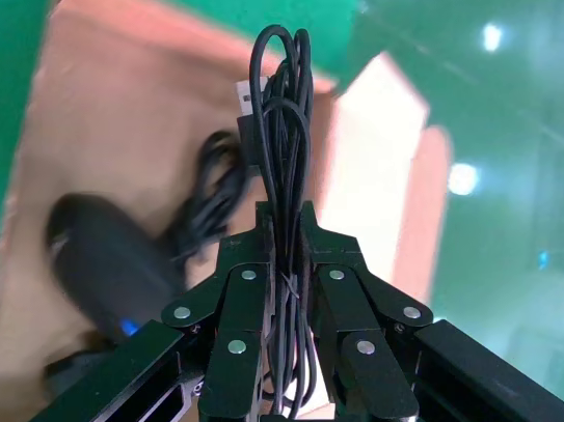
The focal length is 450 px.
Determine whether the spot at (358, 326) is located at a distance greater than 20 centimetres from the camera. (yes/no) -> No
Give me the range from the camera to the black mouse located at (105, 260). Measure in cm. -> Around 24.2 centimetres
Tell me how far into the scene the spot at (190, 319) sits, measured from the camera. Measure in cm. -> Around 9.9 centimetres
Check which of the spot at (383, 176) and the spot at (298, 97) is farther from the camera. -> The spot at (383, 176)
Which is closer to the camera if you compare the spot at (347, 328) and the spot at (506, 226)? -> The spot at (347, 328)
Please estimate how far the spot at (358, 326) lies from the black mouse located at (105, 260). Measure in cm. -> Around 18.5 centimetres
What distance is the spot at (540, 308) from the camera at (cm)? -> Around 69.7 centimetres
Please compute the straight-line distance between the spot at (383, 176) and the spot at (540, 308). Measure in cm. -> Around 43.7 centimetres
